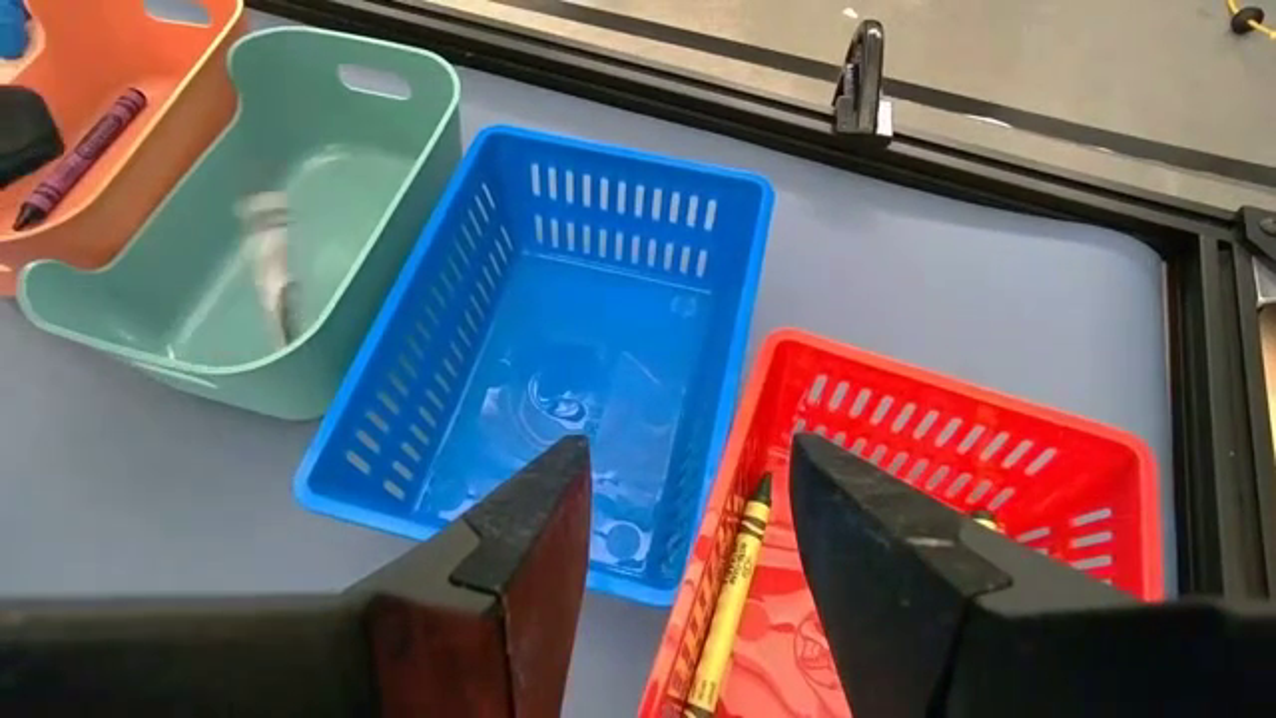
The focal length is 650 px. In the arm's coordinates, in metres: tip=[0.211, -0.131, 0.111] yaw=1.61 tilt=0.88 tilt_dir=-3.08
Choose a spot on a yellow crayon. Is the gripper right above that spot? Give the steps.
Yellow crayon: at (714, 655)
Spot straight below the gripper: (685, 555)
Gap right in the image: about 0.010 m
Gap up in the image: about -0.019 m
Image right, in the arm's axes = (cos(yaw), sin(yaw)) = (cos(1.61), sin(1.61)) = (-0.039, 0.999)
Image up, in the arm's axes = (-sin(yaw), cos(yaw)) = (-0.999, -0.039)
Move = gap right * image right + gap up * image up = 0.010 * (-0.039, 0.999) + (-0.019) * (-0.999, -0.039) = (0.019, 0.011) m
Goal = tip + move = (0.211, -0.131) + (0.019, 0.011) = (0.230, -0.120) m
Length of the move = sqrt(0.019^2 + 0.011^2) = 0.022 m
Lined up (within 0.02 m)? 0.022 >= 0.02, so no
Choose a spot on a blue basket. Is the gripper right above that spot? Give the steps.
Blue basket: at (561, 328)
Spot straight below the gripper: (685, 555)
Gap right in the image: about -0.045 m
Gap up in the image: about 0.104 m
Image right, in the arm's axes = (cos(yaw), sin(yaw)) = (cos(1.61), sin(1.61)) = (-0.039, 0.999)
Image up, in the arm's axes = (-sin(yaw), cos(yaw)) = (-0.999, -0.039)
Move = gap right * image right + gap up * image up = -0.045 * (-0.039, 0.999) + 0.104 * (-0.999, -0.039) = (-0.102, -0.049) m
Goal = tip + move = (0.211, -0.131) + (-0.102, -0.049) = (0.109, -0.180) m
Length of the move = sqrt((-0.102)^2 + (-0.049)^2) = 0.113 m
Lined up (within 0.02 m)? 0.113 >= 0.02, so no
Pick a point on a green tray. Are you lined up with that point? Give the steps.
Green tray: at (343, 142)
Spot straight below the gripper: (685, 555)
Gap right in the image: about -0.151 m
Gap up in the image: about 0.199 m
Image right, in the arm's axes = (cos(yaw), sin(yaw)) = (cos(1.61), sin(1.61)) = (-0.039, 0.999)
Image up, in the arm's axes = (-sin(yaw), cos(yaw)) = (-0.999, -0.039)
Move = gap right * image right + gap up * image up = -0.151 * (-0.039, 0.999) + 0.199 * (-0.999, -0.039) = (-0.193, -0.159) m
Goal = tip + move = (0.211, -0.131) + (-0.193, -0.159) = (0.018, -0.290) m
Length of the move = sqrt((-0.193)^2 + (-0.159)^2) = 0.250 m
Lined up (within 0.02 m)? 0.250 >= 0.02, so no
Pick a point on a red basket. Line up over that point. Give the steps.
Red basket: at (999, 455)
Spot straight below the gripper: (685, 555)
Gap right in the image: about 0.100 m
Gap up in the image: about 0.036 m
Image right, in the arm's axes = (cos(yaw), sin(yaw)) = (cos(1.61), sin(1.61)) = (-0.039, 0.999)
Image up, in the arm's axes = (-sin(yaw), cos(yaw)) = (-0.999, -0.039)
Move = gap right * image right + gap up * image up = 0.100 * (-0.039, 0.999) + 0.036 * (-0.999, -0.039) = (-0.040, 0.098) m
Goal = tip + move = (0.211, -0.131) + (-0.040, 0.098) = (0.171, -0.033) m
Length of the move = sqrt((-0.040)^2 + 0.098^2) = 0.106 m
Lined up before moving (within 0.02 m)? 0.106 >= 0.02, so no
